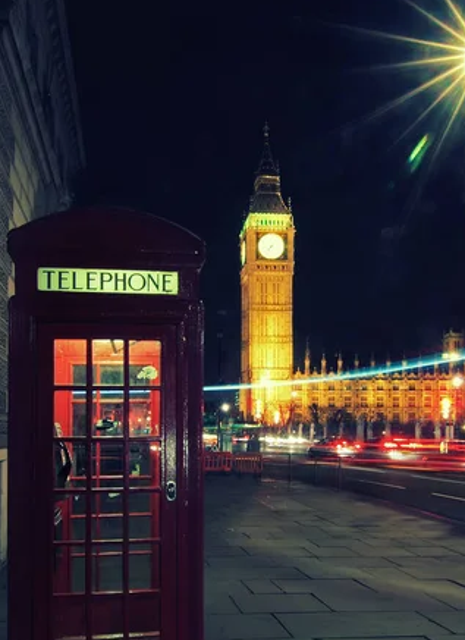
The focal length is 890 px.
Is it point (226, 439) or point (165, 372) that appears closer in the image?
point (165, 372)

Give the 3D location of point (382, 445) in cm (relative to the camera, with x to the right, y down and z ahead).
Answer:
(852, 714, 5053)

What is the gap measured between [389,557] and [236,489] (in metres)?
13.1

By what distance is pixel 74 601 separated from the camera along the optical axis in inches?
207

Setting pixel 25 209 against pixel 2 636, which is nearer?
pixel 2 636

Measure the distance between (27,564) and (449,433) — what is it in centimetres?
6582

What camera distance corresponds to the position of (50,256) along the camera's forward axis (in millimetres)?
5430

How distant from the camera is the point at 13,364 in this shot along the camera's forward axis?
5.29 metres

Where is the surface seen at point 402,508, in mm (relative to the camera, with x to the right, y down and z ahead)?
(3510, 3889, 18275)

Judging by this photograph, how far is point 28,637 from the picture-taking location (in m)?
5.17

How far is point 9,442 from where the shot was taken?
5.33m

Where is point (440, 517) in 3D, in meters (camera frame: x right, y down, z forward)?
(3.89, 3.68, 16.50)

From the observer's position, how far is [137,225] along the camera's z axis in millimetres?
5507

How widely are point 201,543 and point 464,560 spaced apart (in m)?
6.81

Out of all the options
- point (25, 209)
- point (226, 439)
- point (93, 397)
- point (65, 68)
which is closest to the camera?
point (93, 397)

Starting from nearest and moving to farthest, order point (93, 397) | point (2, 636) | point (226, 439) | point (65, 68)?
1. point (93, 397)
2. point (2, 636)
3. point (65, 68)
4. point (226, 439)

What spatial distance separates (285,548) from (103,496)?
7.48 meters

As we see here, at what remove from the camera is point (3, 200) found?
11772 mm

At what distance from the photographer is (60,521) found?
18.6 ft

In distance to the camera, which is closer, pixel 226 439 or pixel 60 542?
pixel 60 542

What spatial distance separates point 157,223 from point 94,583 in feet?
7.28

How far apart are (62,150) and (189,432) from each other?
17554 millimetres

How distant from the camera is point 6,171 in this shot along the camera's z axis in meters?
12.1
